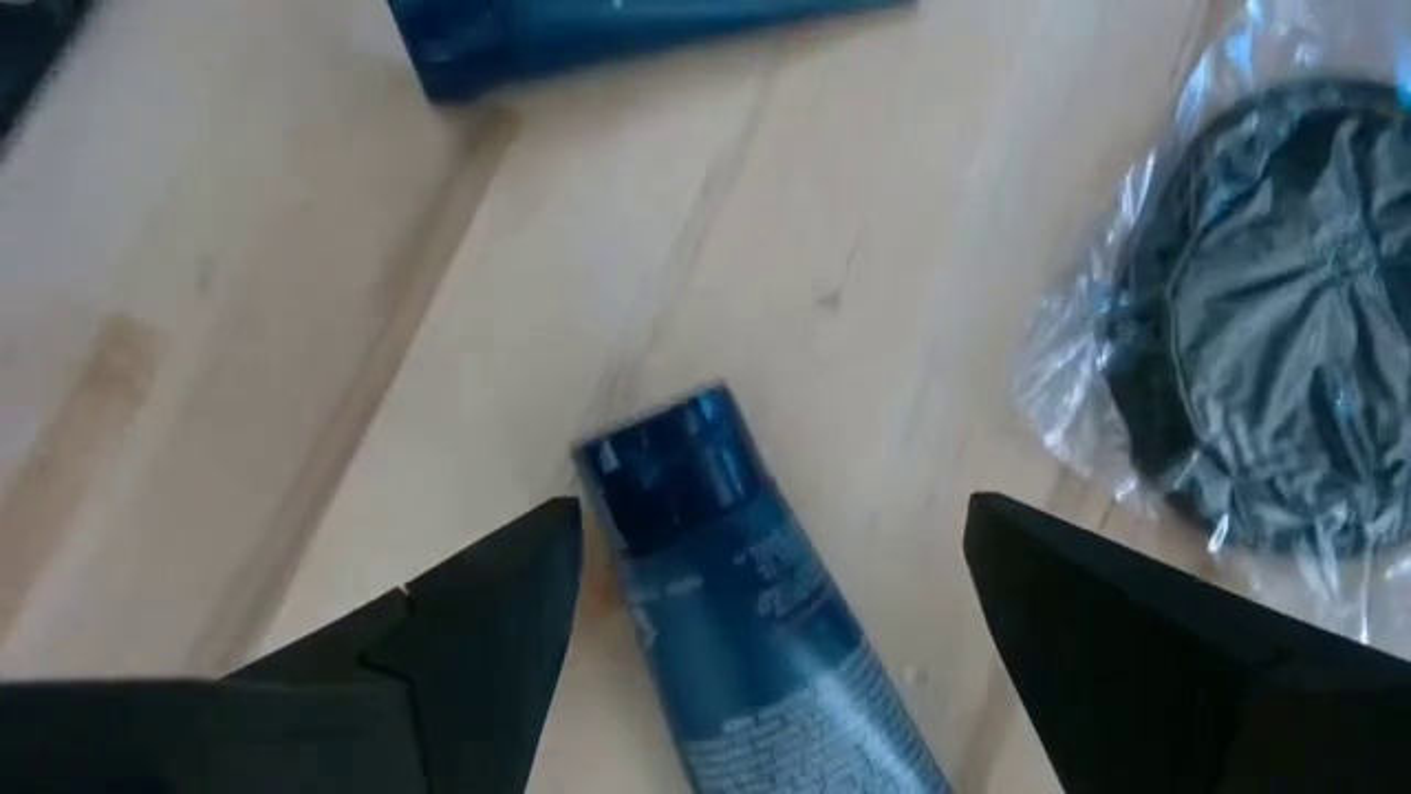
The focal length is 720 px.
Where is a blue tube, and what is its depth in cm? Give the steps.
Position in the image: (785, 715)
Endpoints: (655, 678), (830, 580)
Size in pixels = √((830 − 655)² + (678 − 580)²) = 201 px
True size ≈ 3.2 cm
Depth = focal length × true size / size in pixels = 720 × 3.2 / 201 = 11.5 cm
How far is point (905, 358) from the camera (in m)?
0.138
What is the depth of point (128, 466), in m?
0.135
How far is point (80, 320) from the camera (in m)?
0.139
